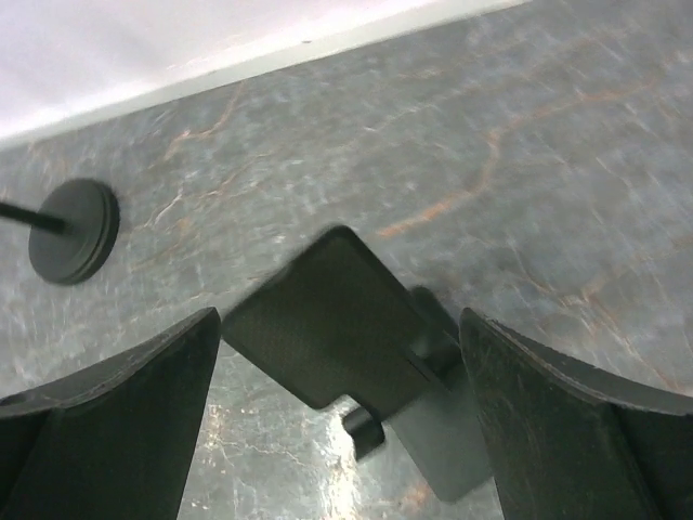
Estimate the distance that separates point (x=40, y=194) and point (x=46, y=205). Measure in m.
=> 0.055 metres
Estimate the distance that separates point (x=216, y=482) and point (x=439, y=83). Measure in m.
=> 0.335 metres
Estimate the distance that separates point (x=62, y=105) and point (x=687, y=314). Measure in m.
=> 0.620 metres
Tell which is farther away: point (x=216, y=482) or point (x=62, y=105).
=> point (x=62, y=105)
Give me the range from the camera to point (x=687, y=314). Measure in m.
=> 0.223 metres
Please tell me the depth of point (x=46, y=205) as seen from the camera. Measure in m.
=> 0.435 metres
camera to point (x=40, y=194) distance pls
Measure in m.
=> 0.474 metres
